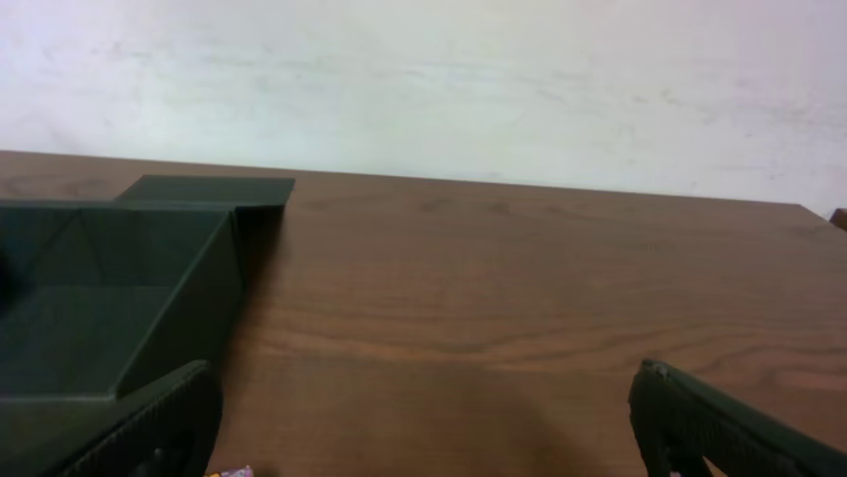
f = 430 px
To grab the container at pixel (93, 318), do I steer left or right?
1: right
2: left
2
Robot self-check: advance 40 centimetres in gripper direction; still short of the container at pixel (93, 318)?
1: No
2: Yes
1
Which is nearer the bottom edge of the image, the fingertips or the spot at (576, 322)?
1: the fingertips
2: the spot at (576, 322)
1
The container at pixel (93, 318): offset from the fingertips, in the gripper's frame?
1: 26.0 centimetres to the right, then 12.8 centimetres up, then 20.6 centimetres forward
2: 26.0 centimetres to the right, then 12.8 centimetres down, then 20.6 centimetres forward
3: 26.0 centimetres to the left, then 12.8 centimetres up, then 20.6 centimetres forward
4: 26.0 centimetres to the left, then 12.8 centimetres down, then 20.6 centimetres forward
4
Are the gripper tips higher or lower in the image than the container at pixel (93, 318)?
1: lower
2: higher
1
